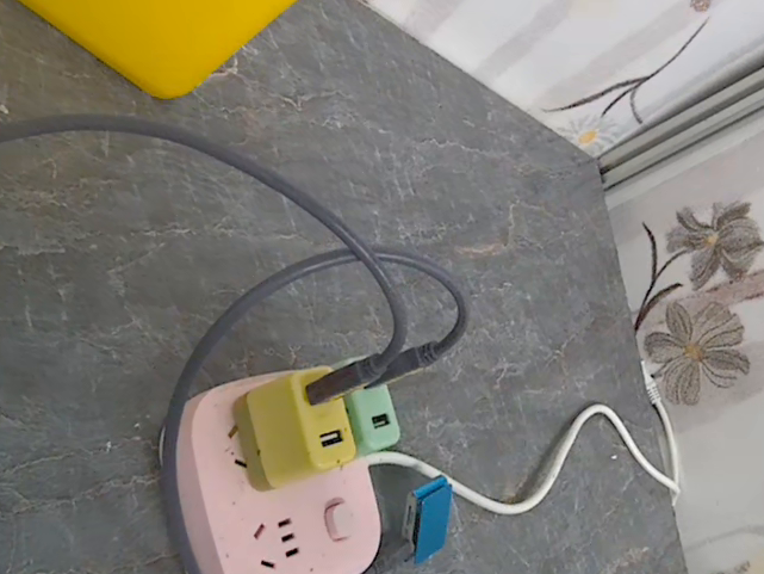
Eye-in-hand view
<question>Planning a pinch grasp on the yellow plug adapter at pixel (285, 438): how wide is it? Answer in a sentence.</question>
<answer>It measures about 48 millimeters.</answer>
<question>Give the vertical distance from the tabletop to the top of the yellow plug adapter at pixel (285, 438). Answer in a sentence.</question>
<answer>Its top is 75 millimeters up.</answer>
